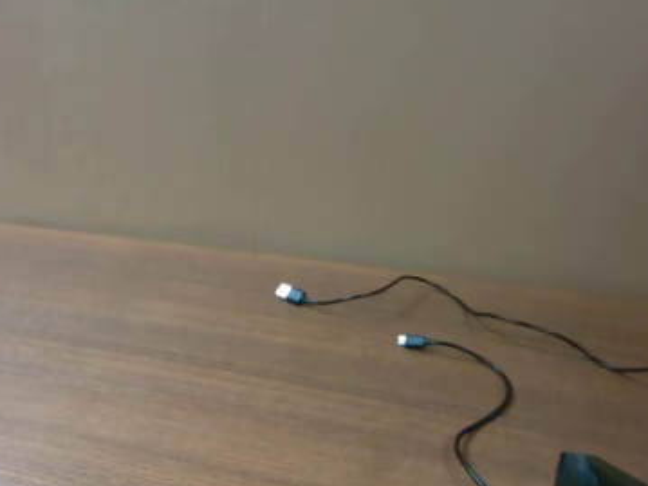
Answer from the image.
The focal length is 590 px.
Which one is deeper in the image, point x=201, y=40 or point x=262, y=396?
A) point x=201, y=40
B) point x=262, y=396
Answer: A)
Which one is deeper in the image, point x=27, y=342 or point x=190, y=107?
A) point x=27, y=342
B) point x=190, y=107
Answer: B)
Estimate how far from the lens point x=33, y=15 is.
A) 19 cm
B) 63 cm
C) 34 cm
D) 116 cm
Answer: B)
